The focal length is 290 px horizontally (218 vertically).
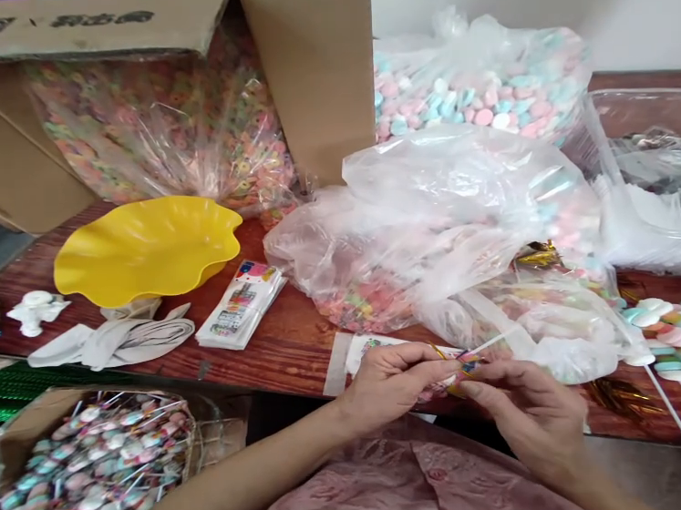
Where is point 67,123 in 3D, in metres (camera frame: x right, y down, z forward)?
(-0.436, -0.271, 0.515)

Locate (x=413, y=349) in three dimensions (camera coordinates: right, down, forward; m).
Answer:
(0.066, 0.113, 0.243)

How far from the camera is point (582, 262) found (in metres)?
0.382

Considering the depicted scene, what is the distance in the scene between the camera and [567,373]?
289 millimetres

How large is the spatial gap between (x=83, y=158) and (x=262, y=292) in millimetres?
447

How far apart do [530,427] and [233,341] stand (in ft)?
1.036

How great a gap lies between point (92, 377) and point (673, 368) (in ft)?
3.739

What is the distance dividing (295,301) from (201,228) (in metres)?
0.234

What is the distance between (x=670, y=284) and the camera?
0.393 meters

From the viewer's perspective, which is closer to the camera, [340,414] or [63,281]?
[340,414]

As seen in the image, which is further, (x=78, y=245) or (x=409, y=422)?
(x=78, y=245)

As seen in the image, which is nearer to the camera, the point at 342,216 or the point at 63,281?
the point at 342,216

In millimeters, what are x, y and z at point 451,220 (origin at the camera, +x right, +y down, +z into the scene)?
(169, -66, 445)

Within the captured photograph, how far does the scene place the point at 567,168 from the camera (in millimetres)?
405

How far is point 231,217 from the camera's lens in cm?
46.0

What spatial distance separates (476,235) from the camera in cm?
38.1

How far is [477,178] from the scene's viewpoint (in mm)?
339

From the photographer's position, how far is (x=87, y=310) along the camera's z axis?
1.479ft

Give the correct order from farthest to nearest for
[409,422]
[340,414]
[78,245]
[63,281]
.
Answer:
[78,245]
[63,281]
[409,422]
[340,414]

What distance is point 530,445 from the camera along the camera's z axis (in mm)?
185

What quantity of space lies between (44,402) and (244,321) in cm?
57.7

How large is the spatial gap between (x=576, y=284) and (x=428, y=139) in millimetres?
293

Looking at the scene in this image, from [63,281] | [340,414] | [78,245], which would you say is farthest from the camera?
[78,245]
